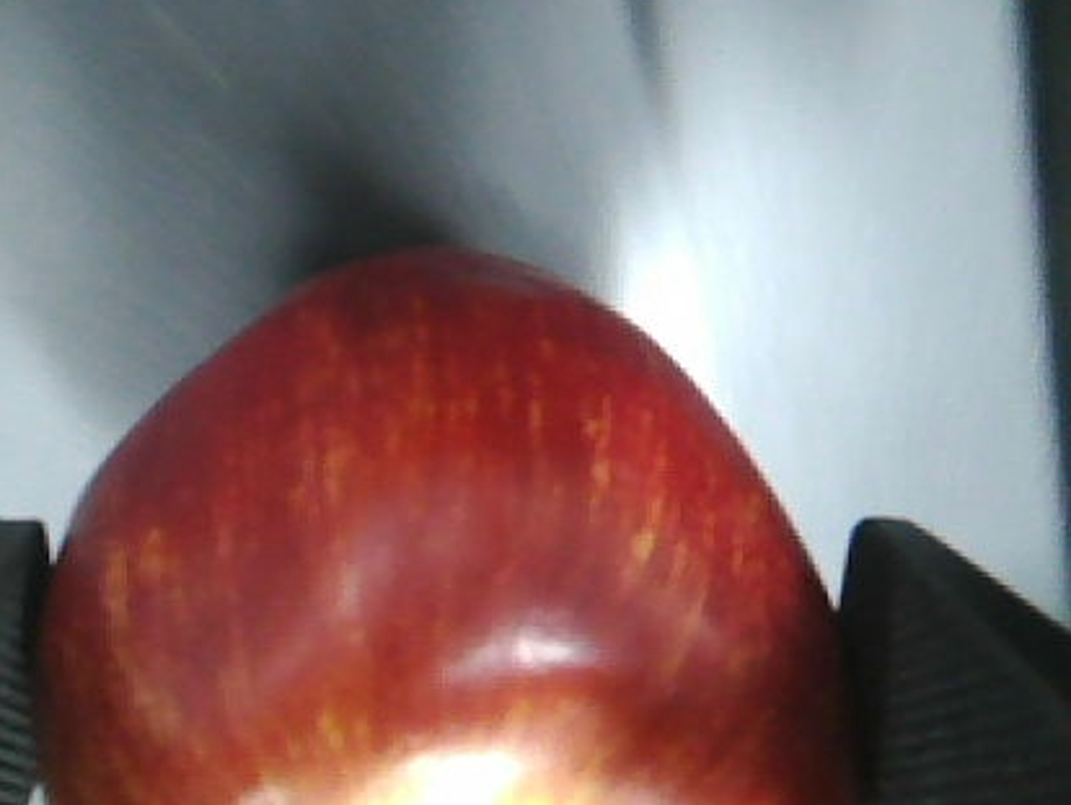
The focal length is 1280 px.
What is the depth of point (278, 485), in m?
0.103
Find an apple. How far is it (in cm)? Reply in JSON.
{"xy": [441, 653], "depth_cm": 9.9}
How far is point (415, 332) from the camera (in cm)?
11.3
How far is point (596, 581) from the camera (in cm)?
10.2
